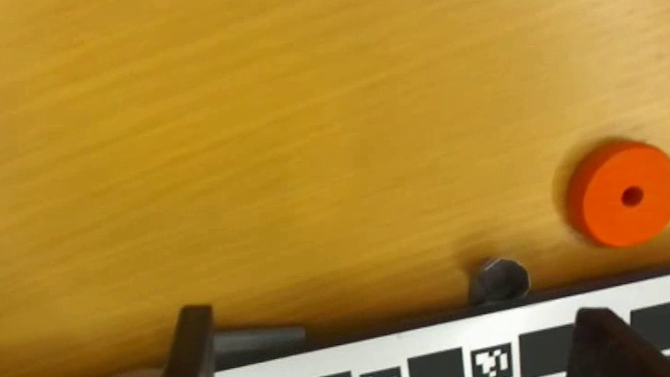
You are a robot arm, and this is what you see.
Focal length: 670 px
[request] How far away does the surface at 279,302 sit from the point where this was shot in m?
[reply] ~0.244 metres
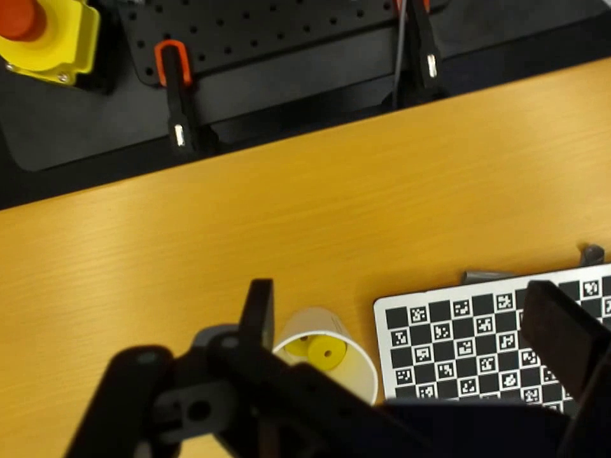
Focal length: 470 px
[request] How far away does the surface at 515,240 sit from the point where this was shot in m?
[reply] ~0.440 metres
